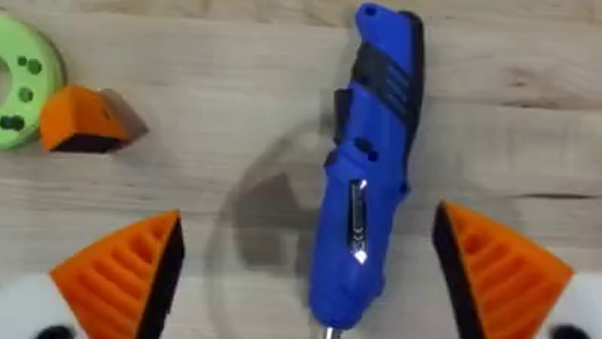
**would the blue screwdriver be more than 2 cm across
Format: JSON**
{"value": true}

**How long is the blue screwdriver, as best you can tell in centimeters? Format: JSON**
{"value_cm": 20.3}

